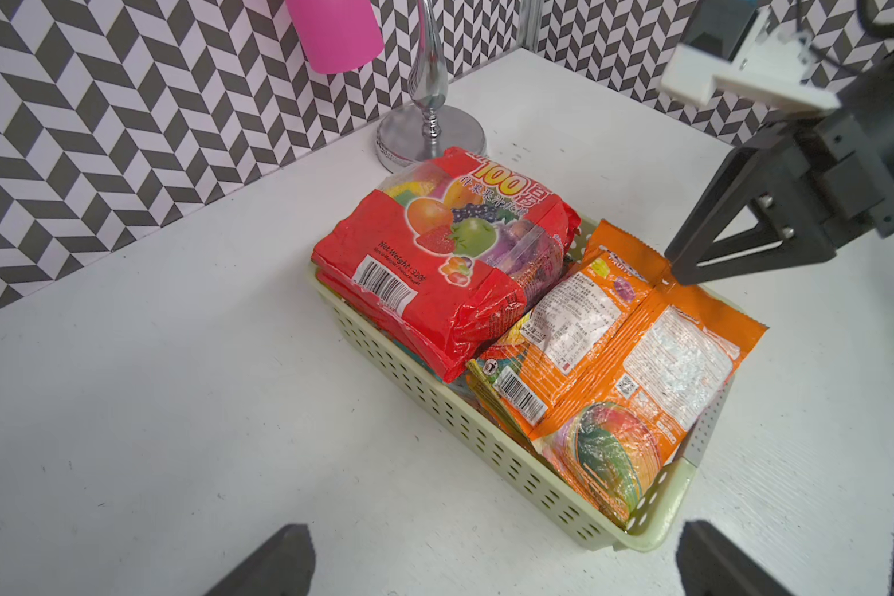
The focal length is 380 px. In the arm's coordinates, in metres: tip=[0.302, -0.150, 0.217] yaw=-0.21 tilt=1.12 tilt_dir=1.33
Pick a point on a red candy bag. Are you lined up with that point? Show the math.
Red candy bag: at (446, 251)
Going straight down, the gripper lands at: (456, 587)
Offset right in the image ≈ -0.012 m
Offset up in the image ≈ 0.182 m
Image right, in the arm's axes = (cos(yaw), sin(yaw)) = (cos(-0.21), sin(-0.21)) = (0.978, -0.208)
Image up, in the arm's axes = (-sin(yaw), cos(yaw)) = (0.208, 0.978)
Move = offset right · image right + offset up · image up = -0.012 · (0.978, -0.208) + 0.182 · (0.208, 0.978) = (0.026, 0.180) m
New position = tip + move = (0.302, -0.150) + (0.026, 0.180) = (0.328, 0.030) m
Length of the move = √(0.026² + 0.180²) = 0.182 m
Lined up (within 0.02 m)? 0.182 ≥ 0.02, so no
